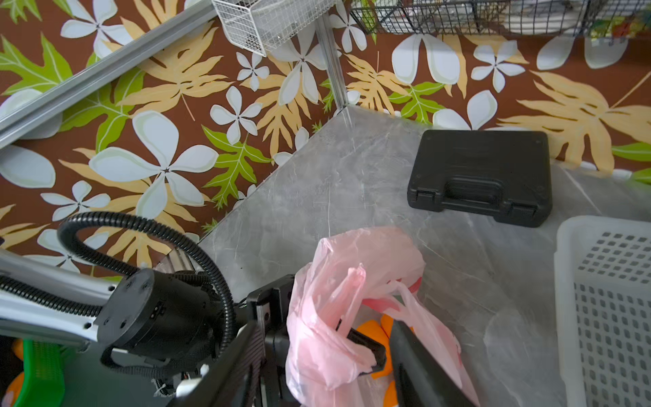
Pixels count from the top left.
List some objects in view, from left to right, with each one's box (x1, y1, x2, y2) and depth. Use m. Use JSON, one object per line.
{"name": "white wire basket", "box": [212, 0, 334, 56], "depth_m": 0.449}
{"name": "black plastic case", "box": [408, 130, 552, 227], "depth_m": 0.423}

